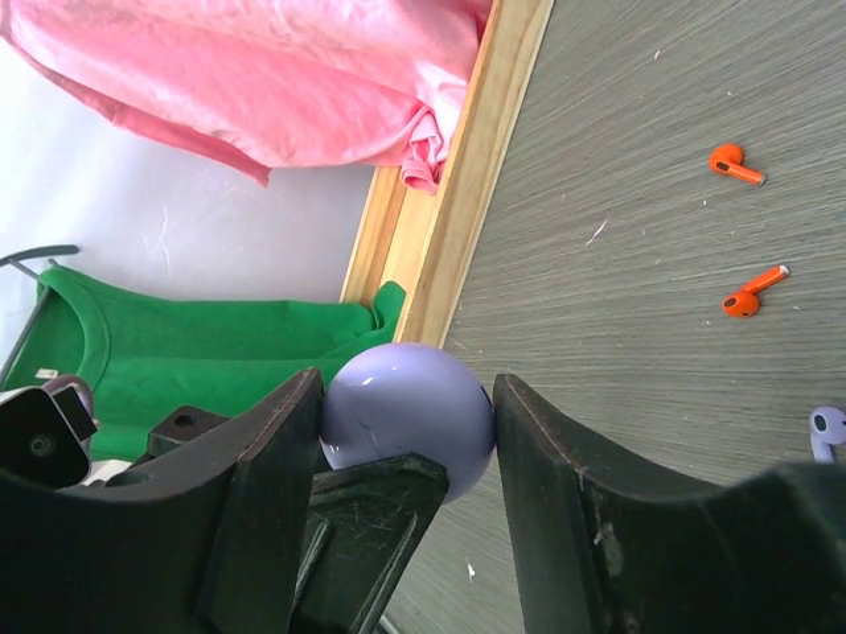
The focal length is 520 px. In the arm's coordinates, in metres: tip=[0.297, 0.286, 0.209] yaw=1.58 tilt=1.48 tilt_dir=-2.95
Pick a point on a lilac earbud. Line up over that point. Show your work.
Lilac earbud: pixel (826, 419)
Spot straight below the gripper: (408, 385)
Offset right in the image ≈ 0.018 m
Offset up in the image ≈ 0.011 m, after correcting for the viewing angle (in raw pixels, the point is below the landing spot)
Image right, in the arm's axes = (cos(yaw), sin(yaw)) = (cos(1.58), sin(1.58)) = (-0.009, 1.000)
Image up, in the arm's axes = (-sin(yaw), cos(yaw)) = (-1.000, -0.009)
Move = offset right × image right + offset up × image up = 0.018 × (-0.009, 1.000) + 0.011 × (-1.000, -0.009) = (-0.011, 0.018) m
New position = tip + move = (0.297, 0.286) + (-0.011, 0.018) = (0.286, 0.304) m
Distance to move = √((-0.011)² + 0.018²) = 0.021 m
Lined up before the move (within 0.02 m)? 0.021 ≥ 0.02, so no
